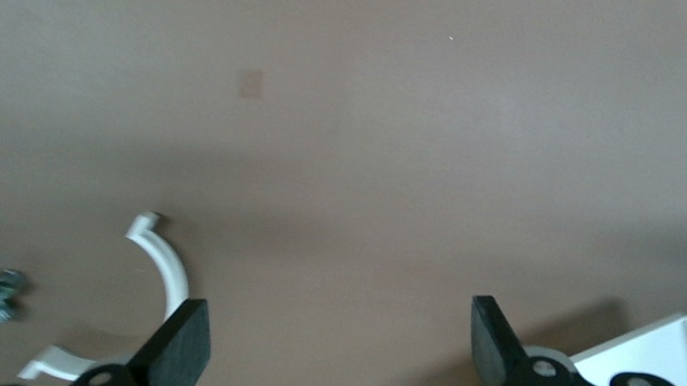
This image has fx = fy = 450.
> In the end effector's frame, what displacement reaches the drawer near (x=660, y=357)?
Right: 0.293 m, down: 0.175 m and forward: 0.253 m.
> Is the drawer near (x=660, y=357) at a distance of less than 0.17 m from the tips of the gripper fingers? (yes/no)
No.
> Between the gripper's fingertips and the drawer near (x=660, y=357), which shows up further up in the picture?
The gripper's fingertips.
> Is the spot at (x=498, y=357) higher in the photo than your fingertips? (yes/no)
No.
